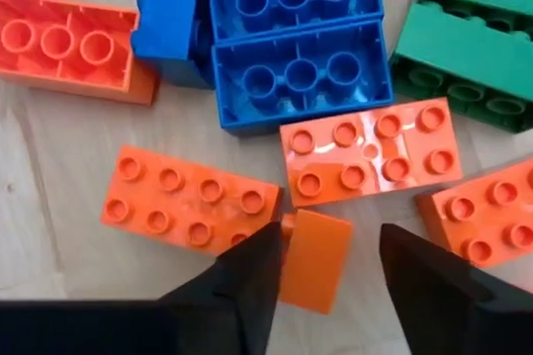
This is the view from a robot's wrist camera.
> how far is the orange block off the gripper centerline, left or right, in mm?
Left 7 mm
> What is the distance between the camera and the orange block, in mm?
98 mm
